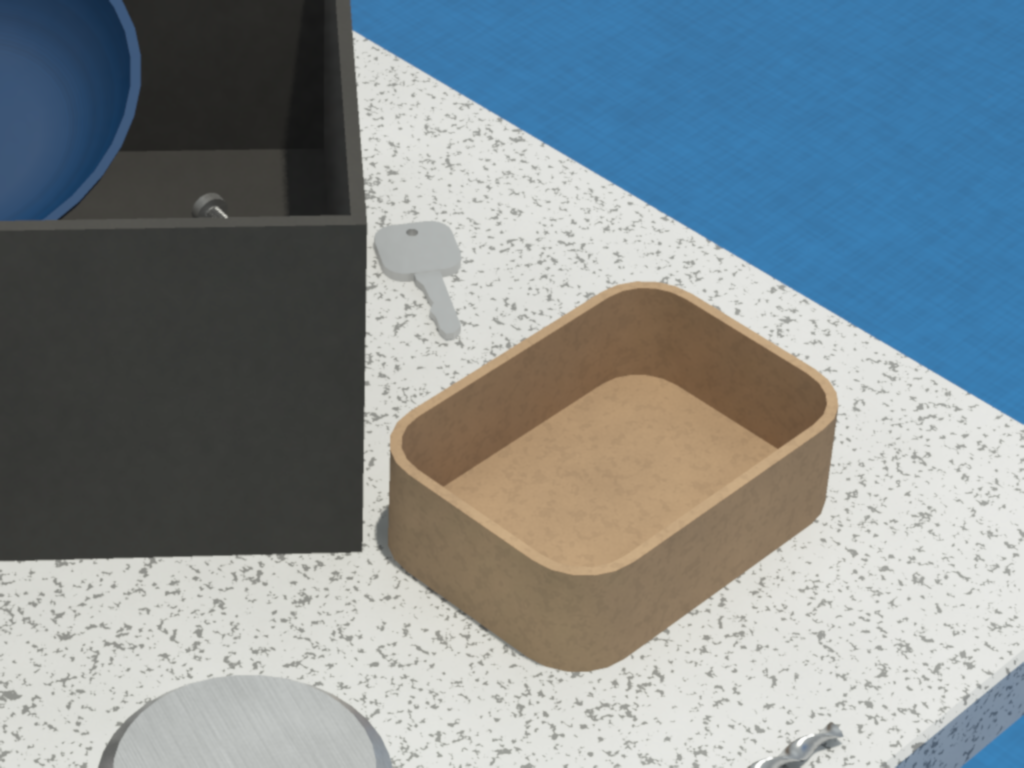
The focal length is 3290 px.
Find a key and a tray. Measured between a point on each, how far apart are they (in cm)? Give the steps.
Key: pixel (423, 265), depth ≈ 105.7 cm
Tray: pixel (609, 473), depth ≈ 98.4 cm
Offset across the image ≈ 8.7 cm
Depth offset = 105.7 - 98.4 = 7.3 cm
Distance = √(offset across the image² + depth offset²) = √(8.7² + 7.3²) = 11.4 cm
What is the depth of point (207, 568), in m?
0.950
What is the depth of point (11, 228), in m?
0.873
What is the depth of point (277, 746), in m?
0.730
